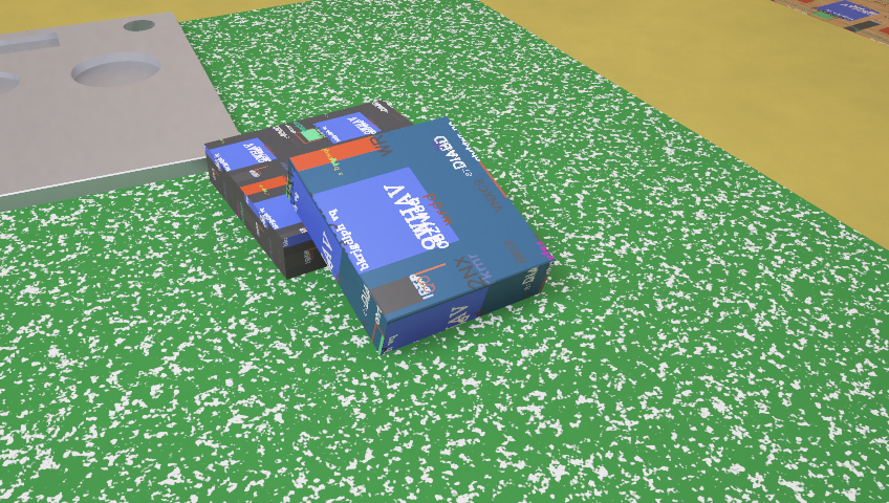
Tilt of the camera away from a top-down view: 55°
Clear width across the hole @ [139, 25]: 2.0cm
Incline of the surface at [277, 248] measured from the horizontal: 90°
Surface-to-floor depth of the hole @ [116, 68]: 0.6cm
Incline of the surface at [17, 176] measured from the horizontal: 0°
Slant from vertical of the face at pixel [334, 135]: 90°
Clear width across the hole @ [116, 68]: 4.9cm
